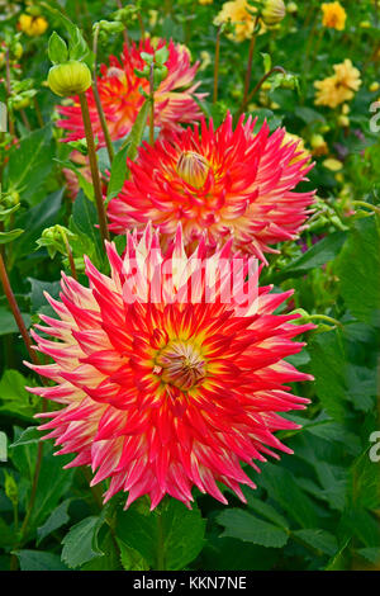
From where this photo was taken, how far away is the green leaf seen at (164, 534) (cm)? 68.6 cm
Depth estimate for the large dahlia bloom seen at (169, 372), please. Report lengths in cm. 60.1 cm
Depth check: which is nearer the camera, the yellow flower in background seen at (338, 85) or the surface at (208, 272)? the surface at (208, 272)
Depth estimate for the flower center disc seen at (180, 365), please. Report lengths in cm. 59.7 cm
